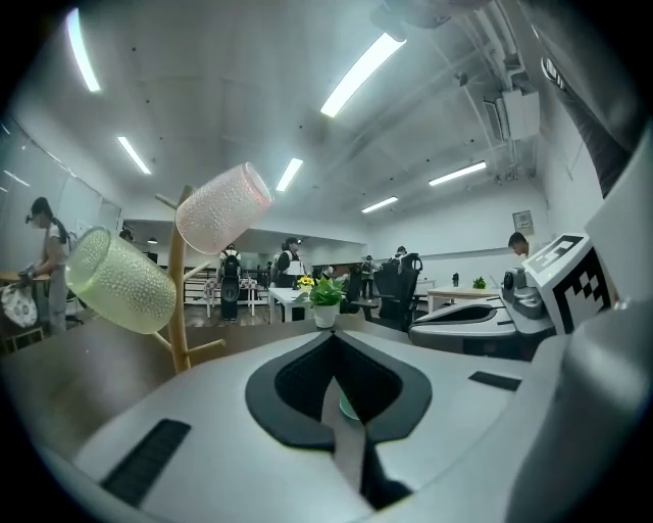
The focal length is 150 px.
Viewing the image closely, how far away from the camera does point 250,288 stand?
9.499 feet

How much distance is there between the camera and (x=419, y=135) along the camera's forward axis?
86.34 inches

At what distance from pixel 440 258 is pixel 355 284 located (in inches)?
126.39

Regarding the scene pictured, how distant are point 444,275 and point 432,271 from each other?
38.6 centimetres

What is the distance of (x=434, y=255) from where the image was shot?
13.313 feet

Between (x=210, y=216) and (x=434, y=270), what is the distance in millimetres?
5100

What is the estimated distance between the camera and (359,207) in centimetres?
527.3

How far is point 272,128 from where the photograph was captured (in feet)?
7.617

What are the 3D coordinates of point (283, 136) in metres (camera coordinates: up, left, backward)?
(2.425, 0.905, -2.539)

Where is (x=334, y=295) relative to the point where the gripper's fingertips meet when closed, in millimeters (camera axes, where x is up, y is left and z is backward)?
(-103, -15, -512)

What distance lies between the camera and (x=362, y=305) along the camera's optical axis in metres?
1.225

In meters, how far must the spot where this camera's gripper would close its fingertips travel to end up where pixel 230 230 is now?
0.146

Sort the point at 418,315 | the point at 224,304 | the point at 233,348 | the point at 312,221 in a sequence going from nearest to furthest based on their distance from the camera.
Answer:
1. the point at 233,348
2. the point at 418,315
3. the point at 224,304
4. the point at 312,221

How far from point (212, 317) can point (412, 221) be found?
233.36 inches

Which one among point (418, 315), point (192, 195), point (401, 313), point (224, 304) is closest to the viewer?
point (192, 195)

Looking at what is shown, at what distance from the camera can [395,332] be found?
1.810 ft

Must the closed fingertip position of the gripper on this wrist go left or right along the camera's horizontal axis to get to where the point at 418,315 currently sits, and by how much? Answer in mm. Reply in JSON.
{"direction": "right", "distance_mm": 1073}

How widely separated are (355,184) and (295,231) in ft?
7.432

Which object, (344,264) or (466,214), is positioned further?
(344,264)

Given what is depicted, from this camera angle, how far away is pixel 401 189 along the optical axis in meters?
3.937

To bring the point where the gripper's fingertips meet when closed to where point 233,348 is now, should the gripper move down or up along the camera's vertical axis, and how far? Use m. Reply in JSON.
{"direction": "down", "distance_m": 0.217}

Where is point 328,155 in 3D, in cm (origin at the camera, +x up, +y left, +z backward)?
(230.0, 1.1, -310.1)

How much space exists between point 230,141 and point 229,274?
9.065 ft

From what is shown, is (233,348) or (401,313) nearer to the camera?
(233,348)

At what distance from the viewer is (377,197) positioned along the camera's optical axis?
4572mm

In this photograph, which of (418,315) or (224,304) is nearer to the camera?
(418,315)

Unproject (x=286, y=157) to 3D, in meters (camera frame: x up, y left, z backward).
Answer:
(2.321, 0.981, -3.142)
